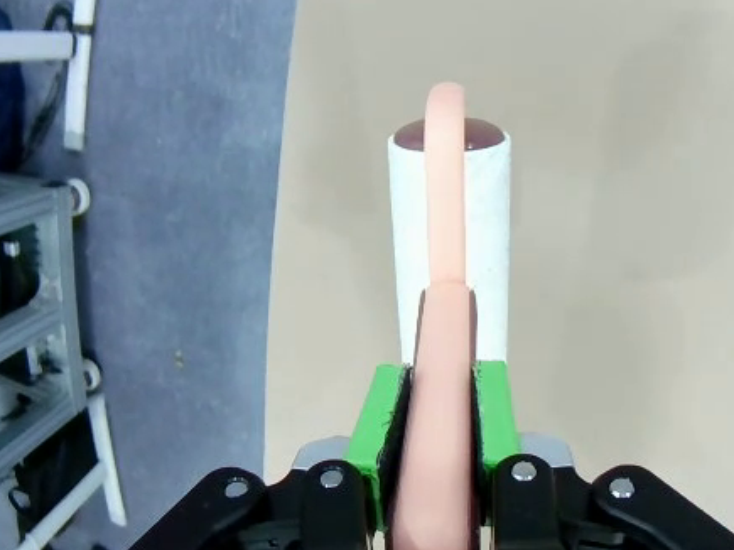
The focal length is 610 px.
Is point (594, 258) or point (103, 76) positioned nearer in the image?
point (594, 258)

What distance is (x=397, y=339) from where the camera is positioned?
36.9 cm

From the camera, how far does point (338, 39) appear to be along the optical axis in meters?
0.33

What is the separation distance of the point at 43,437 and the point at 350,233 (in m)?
1.33

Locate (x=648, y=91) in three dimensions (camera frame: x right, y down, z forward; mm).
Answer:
(149, -97, 292)

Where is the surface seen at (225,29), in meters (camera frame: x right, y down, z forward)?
(-0.310, -0.514, 1.208)

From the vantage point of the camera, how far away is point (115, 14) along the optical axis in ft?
4.13

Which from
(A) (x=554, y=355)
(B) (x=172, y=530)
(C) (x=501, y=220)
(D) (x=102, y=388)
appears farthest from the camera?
(D) (x=102, y=388)

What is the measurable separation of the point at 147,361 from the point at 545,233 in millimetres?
1372

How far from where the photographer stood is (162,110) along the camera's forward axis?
1.30 metres

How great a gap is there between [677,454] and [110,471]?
5.451 ft

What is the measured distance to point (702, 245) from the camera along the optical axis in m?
0.31

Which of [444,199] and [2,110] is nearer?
[444,199]

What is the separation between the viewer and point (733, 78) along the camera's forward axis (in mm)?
277

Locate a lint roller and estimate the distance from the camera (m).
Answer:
[449,235], 0.180 m

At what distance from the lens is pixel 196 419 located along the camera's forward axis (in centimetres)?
151.8

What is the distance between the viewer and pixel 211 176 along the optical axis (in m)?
1.31

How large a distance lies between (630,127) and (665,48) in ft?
0.16
